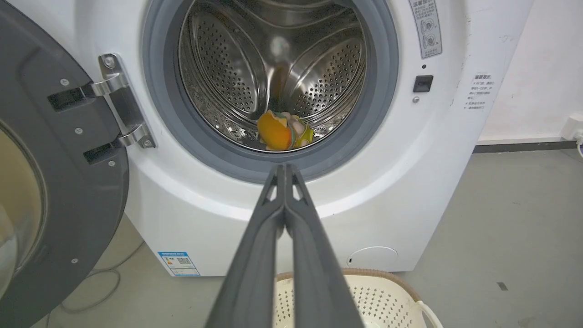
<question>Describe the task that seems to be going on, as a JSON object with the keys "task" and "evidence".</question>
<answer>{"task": "loading or unloading a washing machine", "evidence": "the gripper faces the open washing machine, which has colourful items inside, and a basket sits in front of it"}</answer>
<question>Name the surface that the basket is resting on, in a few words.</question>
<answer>A plain grey floor</answer>
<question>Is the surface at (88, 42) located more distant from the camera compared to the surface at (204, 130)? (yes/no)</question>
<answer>No.</answer>
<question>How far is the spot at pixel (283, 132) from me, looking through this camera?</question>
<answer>Approx. 576 millimetres.</answer>
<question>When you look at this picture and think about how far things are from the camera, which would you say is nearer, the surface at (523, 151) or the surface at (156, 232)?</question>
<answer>The surface at (156, 232).</answer>
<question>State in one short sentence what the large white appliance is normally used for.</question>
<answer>It is used for washing clothes and other laundry.</answer>
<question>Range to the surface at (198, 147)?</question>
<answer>Approx. 365 millimetres.</answer>
